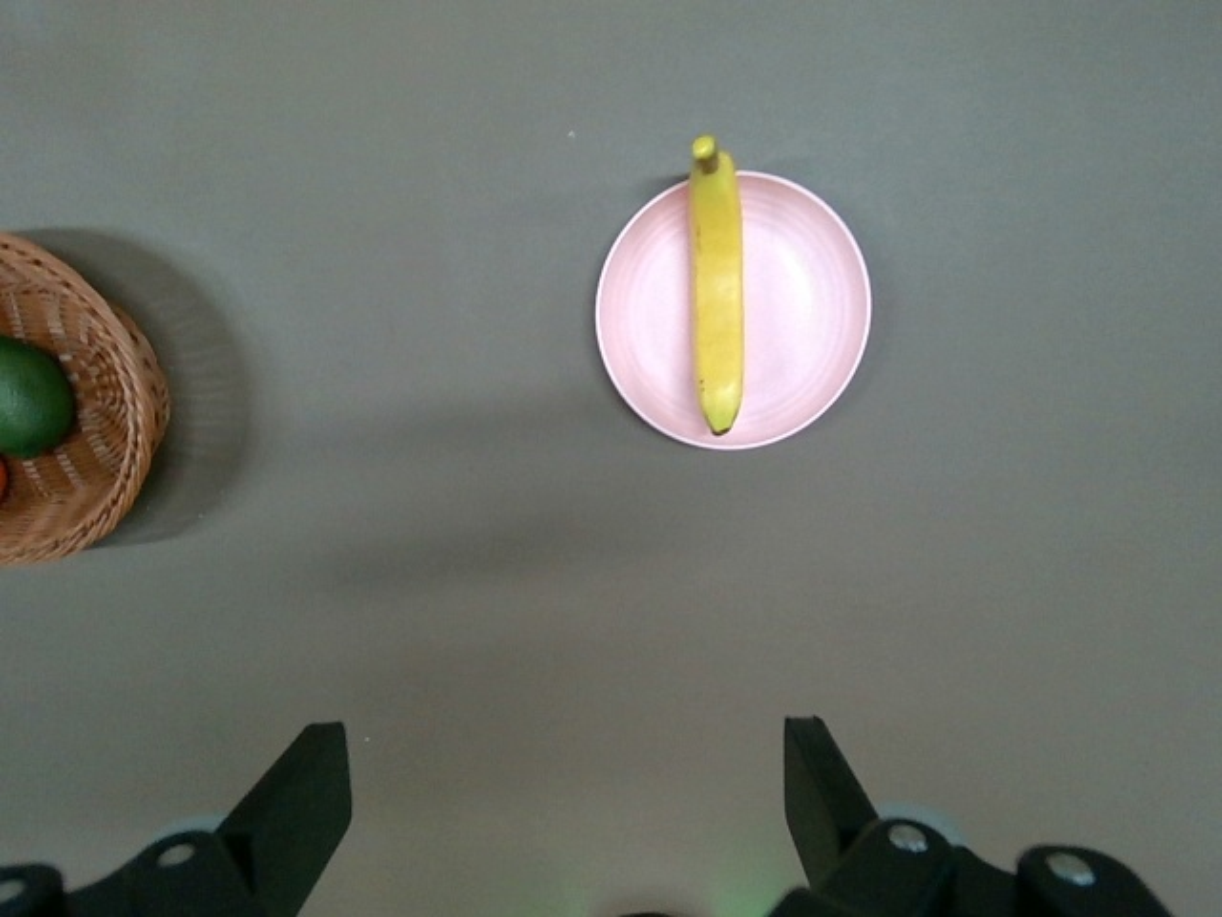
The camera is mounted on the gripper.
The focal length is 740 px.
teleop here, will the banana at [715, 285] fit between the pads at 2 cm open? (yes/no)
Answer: no
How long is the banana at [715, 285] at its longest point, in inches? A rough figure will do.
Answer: 8 in
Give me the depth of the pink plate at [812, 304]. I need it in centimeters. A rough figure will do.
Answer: 54 cm
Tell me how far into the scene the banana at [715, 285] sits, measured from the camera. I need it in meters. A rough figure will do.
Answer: 0.51 m
